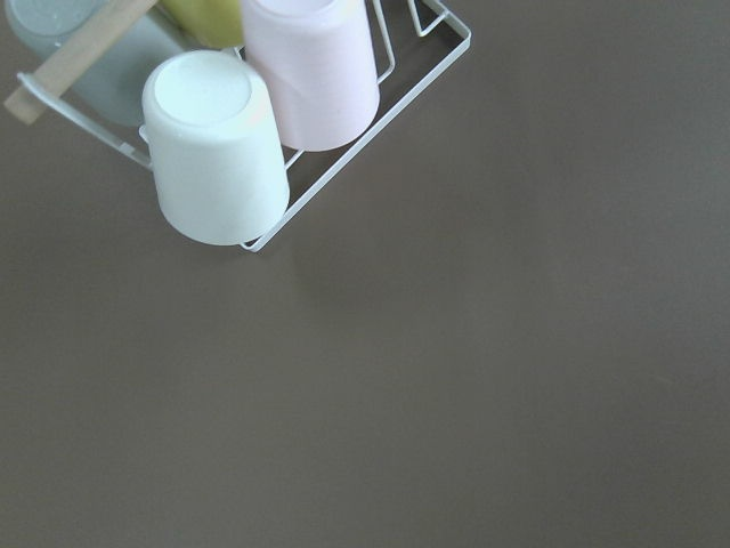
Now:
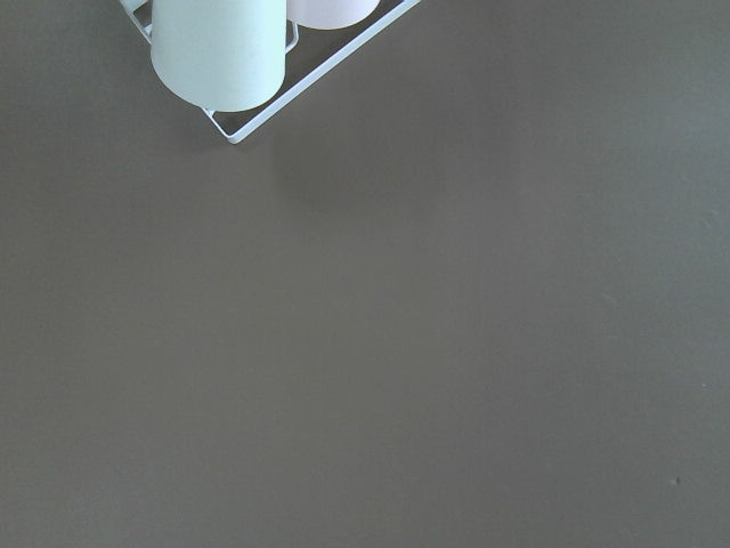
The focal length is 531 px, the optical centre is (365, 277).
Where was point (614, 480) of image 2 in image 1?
out of view
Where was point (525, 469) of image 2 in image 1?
out of view
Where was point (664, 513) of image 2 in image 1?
out of view
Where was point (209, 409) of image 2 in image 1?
out of view
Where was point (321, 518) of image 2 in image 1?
out of view
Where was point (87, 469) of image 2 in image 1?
out of view
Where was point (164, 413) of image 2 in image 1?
out of view
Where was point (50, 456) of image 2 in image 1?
out of view
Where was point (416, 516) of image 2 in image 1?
out of view
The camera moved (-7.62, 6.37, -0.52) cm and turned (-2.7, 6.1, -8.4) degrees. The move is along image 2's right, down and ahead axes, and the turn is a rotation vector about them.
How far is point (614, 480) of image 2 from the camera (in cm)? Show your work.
In image 1: out of view, so can't triangulate
Depth: about 37.6 cm
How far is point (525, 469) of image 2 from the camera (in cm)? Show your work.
In image 1: out of view, so can't triangulate
Depth: about 37.6 cm
